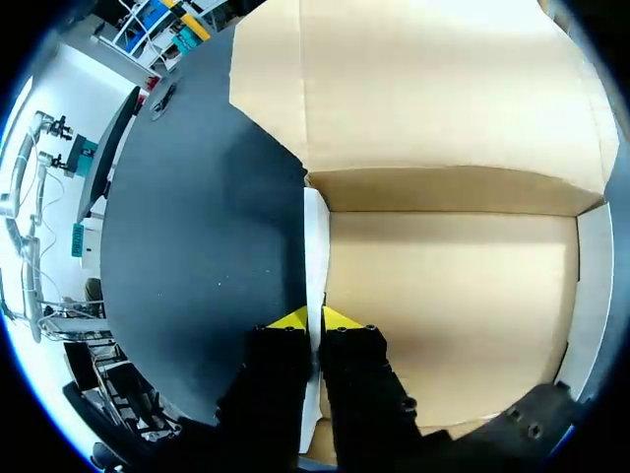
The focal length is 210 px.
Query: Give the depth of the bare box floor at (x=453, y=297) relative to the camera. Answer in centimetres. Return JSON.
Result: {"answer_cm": 8.3}
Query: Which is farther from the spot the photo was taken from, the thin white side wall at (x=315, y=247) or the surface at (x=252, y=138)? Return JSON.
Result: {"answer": "surface at (x=252, y=138)"}
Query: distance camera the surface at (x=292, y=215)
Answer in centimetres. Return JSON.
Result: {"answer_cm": 12.2}
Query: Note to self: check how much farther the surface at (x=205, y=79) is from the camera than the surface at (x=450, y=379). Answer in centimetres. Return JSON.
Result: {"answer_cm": 13.5}
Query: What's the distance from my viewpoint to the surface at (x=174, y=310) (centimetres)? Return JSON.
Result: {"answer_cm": 14.9}
